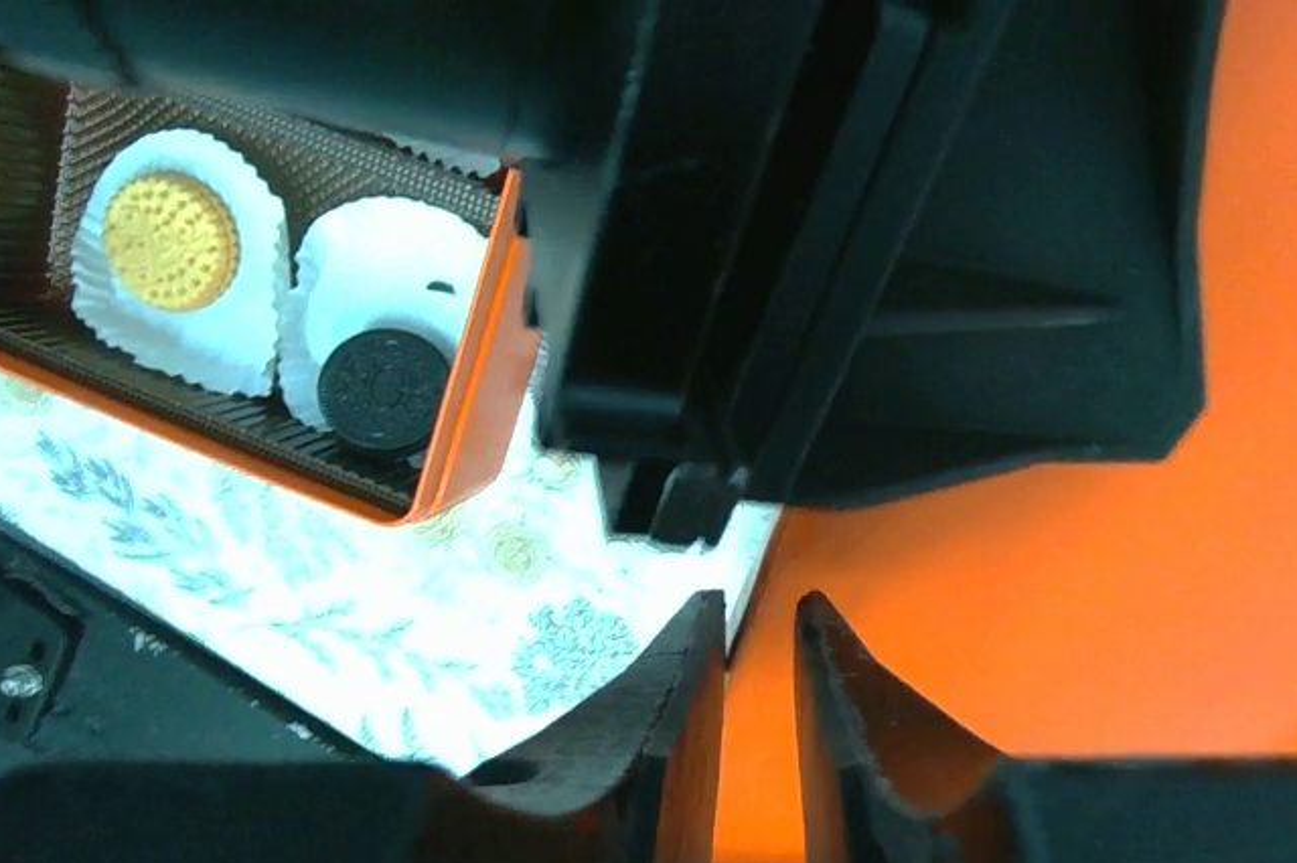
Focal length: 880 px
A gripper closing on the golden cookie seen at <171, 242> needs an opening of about 5.0 cm.
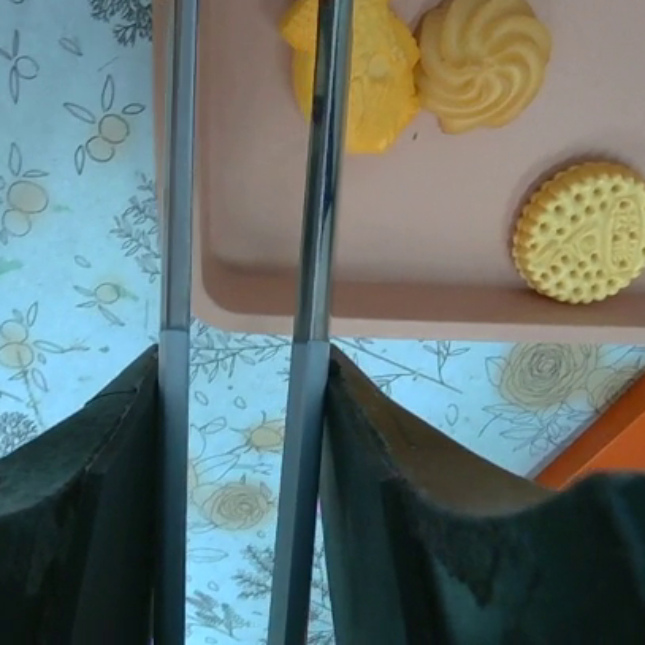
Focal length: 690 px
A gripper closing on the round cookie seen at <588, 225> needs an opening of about 4.8 cm.
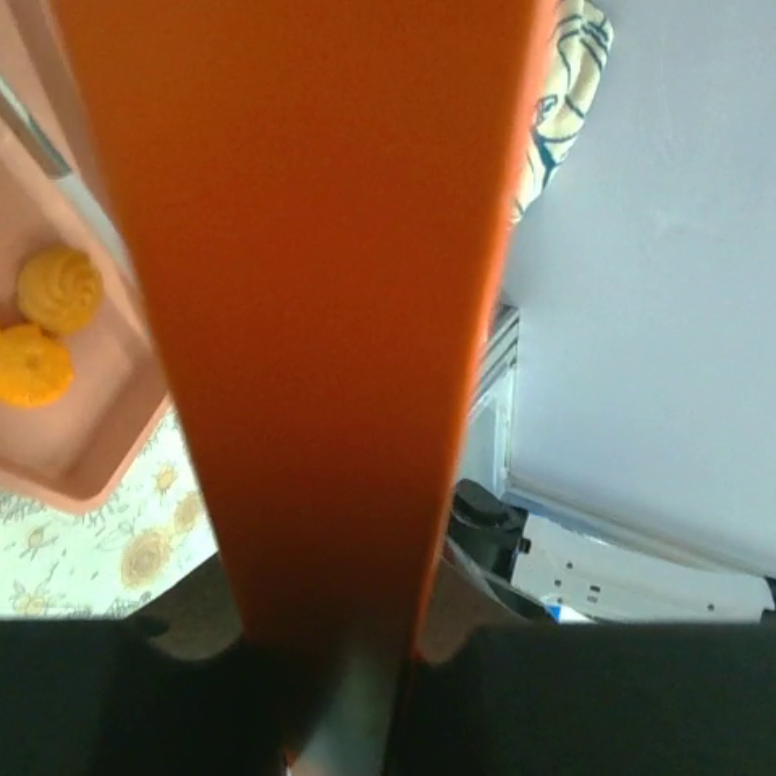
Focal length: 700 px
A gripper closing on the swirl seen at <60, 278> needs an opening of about 3.6 cm.
